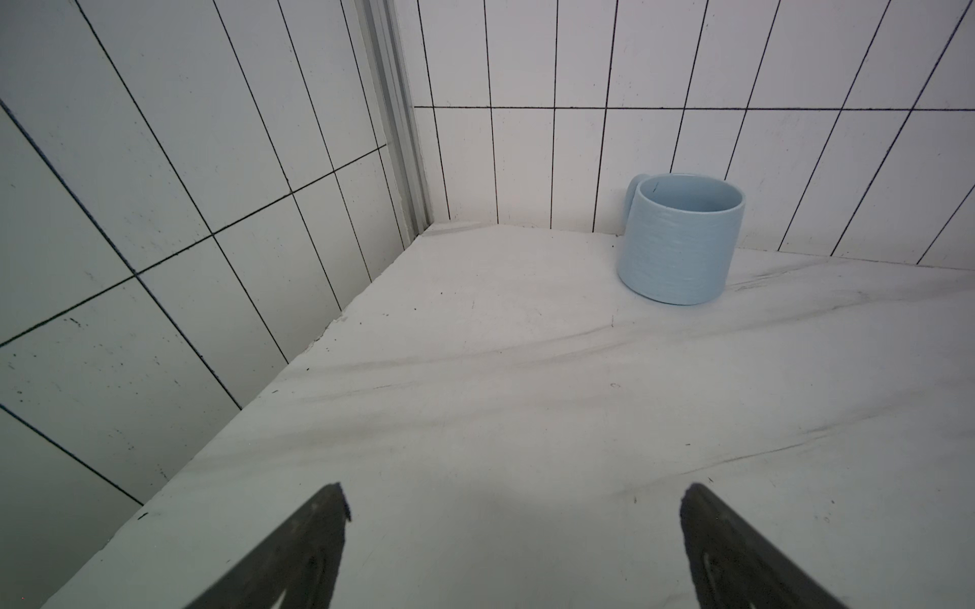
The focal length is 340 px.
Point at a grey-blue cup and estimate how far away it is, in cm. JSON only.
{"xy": [692, 277], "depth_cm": 29.6}
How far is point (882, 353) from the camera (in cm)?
25.4
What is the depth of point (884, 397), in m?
0.226
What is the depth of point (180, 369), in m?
0.260
